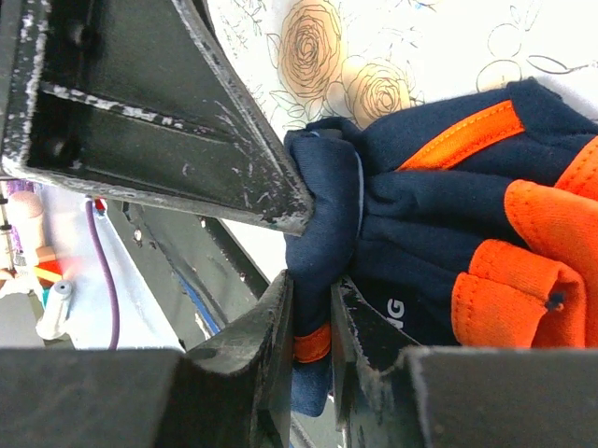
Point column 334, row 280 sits 13 cm from the camera.
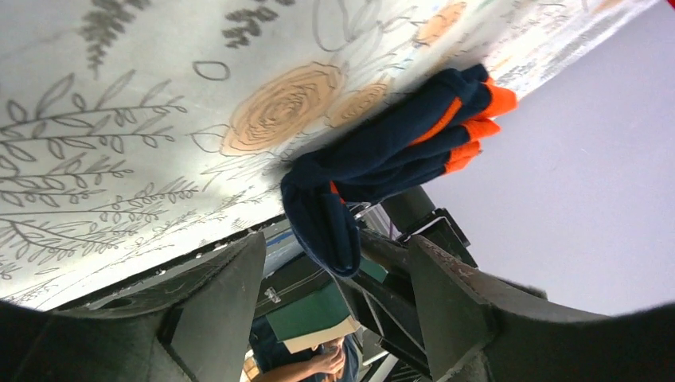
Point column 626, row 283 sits 61 cm from the camera.
